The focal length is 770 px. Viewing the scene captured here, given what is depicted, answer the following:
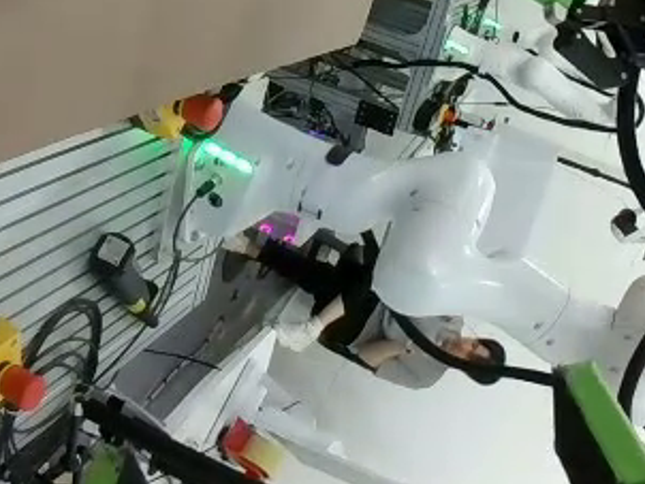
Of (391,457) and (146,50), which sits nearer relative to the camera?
(146,50)

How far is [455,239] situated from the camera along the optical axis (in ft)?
3.079

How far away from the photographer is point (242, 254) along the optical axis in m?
3.528

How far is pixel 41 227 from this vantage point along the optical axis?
0.774m

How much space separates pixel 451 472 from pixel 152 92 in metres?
3.509

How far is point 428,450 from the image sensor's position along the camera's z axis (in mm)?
3842

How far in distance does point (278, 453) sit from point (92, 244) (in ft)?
2.193

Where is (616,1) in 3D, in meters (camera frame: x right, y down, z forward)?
(0.224, -0.179, 0.537)

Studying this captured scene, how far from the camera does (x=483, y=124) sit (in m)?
3.253

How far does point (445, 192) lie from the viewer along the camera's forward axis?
3.141ft

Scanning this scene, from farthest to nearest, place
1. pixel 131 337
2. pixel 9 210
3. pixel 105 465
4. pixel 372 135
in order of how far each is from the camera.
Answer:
pixel 372 135 > pixel 131 337 > pixel 9 210 > pixel 105 465

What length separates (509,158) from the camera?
2835mm

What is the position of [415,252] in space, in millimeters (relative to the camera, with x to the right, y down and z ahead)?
(114, 14, 948)

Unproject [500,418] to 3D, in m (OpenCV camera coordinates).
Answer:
(0.904, 0.908, 3.805)

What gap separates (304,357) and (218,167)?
122.58 inches

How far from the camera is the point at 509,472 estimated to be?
3716mm

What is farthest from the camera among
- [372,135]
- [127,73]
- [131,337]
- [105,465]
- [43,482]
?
[372,135]

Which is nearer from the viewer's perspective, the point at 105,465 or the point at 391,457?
the point at 105,465

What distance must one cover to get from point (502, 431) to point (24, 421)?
3251mm

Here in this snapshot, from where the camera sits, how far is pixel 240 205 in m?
1.047

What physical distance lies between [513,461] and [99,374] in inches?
122.92

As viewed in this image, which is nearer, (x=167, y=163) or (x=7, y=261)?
(x=7, y=261)

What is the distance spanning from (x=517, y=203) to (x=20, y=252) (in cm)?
229.8
